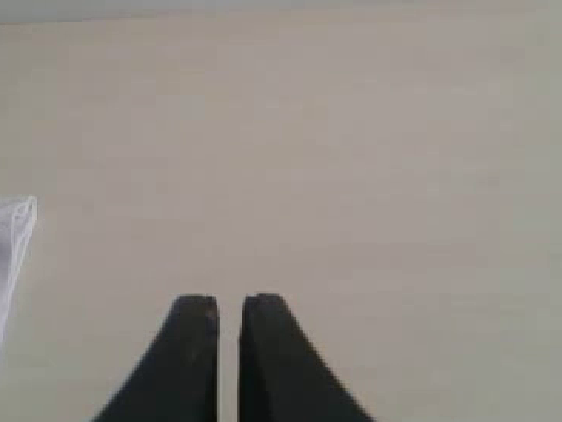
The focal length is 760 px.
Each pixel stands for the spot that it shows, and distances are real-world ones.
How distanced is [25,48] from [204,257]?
30.5 cm

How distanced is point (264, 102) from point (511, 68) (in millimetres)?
193

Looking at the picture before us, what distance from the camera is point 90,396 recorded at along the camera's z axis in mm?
337

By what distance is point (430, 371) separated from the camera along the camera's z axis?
14.00 inches

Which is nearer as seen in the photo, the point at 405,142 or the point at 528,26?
the point at 405,142

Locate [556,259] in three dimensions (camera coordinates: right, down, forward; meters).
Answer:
(0.144, 0.024, 0.416)

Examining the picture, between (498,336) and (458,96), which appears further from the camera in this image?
(458,96)

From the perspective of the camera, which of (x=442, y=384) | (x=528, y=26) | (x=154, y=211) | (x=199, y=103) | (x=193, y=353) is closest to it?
(x=193, y=353)

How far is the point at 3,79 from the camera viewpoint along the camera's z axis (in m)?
0.563

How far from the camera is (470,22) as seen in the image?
65.2 centimetres

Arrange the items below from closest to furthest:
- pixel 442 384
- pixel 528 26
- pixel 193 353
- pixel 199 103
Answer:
pixel 193 353, pixel 442 384, pixel 199 103, pixel 528 26

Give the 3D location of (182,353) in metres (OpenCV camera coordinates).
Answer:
(-0.012, 0.018, 0.097)

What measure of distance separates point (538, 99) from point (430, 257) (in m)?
0.198

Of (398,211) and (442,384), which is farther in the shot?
(398,211)

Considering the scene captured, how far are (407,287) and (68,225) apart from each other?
0.621 ft

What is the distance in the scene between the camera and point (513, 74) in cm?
57.7

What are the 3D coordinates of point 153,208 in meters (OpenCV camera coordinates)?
(-0.075, -0.001, 0.441)

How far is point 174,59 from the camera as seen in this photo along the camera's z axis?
1.950ft

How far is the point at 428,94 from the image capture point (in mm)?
552

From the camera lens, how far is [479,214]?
1.455ft

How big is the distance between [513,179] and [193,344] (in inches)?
15.85

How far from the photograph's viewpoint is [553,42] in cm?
62.0

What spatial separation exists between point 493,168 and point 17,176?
0.295 metres
